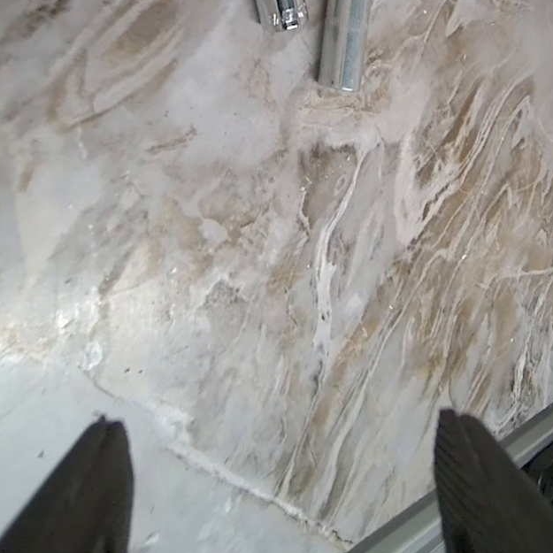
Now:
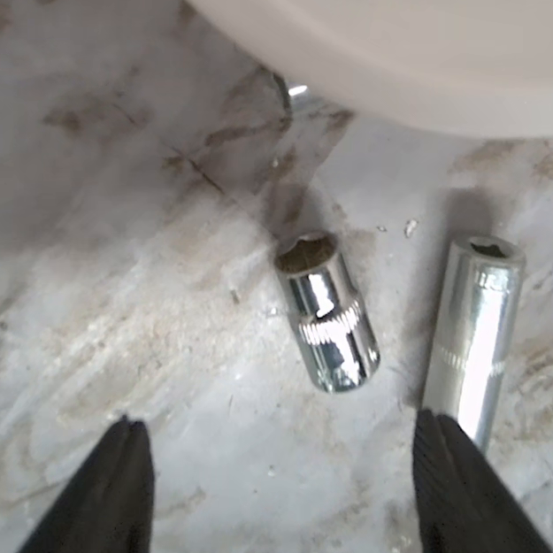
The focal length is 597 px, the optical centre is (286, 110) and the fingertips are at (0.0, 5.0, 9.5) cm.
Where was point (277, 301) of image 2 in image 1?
out of view
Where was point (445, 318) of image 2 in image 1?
[333, 2]
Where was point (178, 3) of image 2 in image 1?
out of view
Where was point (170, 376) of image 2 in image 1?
[177, 33]
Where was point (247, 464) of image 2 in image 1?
[221, 110]
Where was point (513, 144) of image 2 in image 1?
out of view
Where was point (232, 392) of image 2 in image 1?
[213, 51]
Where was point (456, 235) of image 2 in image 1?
out of view
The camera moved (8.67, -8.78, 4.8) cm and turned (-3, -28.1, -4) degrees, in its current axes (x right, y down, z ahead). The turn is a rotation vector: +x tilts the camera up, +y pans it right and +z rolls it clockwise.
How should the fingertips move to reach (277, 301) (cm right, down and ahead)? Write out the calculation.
In image 1: out of view, so can't triangulate
Depth by eye ≈ 13.6 cm
Right of the camera ≈ -0.2 cm
Down from the camera ≈ 4.1 cm
From the fingertips = (right, down, depth) - fingertips = (-0.2, 4.1, 13.6) - (0.0, 5.0, 9.5) = (-0.2, -0.9, 4.1) cm
Is that point where the fingertips would close? no
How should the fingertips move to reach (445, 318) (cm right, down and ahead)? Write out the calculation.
In image 1: (333, 2)
Lens distortion: small
Corrected for the turn = (333, 2) rotated by (3, 28.1, 4) degrees = (682, -39)
Shift in y = -39 - 318 = -357 px
Pixels from centre = -39 - 110 = -149 px
Depth = (focal length × move down - pixels from centre × move ahead) / shift = (597 × (-8.78) - (-149) × 4.8) / (-357) = (-5241.66 - (-715.2)) / (-357) = -4526.46 / (-357) = 12.7 cm
Right of the camera ≈ 3.4 cm
Down from the camera ≈ 4.1 cm
From the fingertips = (right, down, depth) - fingertips = (3.4, 4.1, 12.7) - (0.0, 5.0, 9.5) = (3.4, -0.9, 3.2) cm
Is that point where the fingertips would close? no
